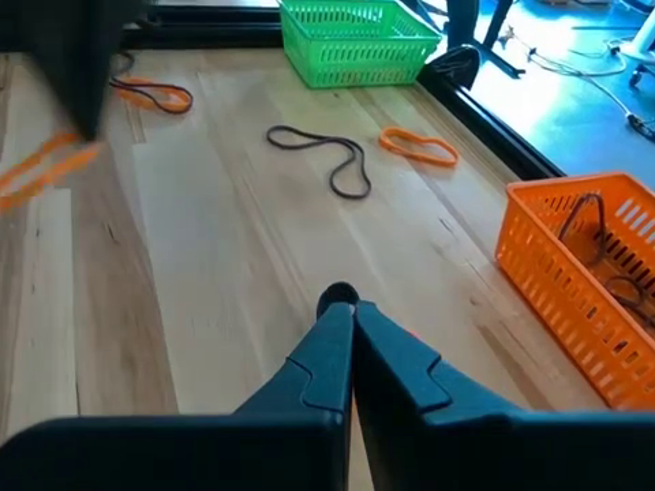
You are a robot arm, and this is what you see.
In camera coordinates, the point at (509, 78) has a depth of 278.1 centimetres.
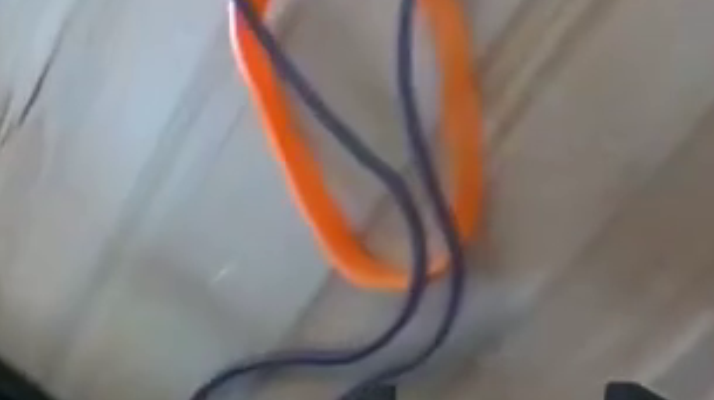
In camera coordinates, the point at (296, 146) has a depth of 13.4 centimetres.
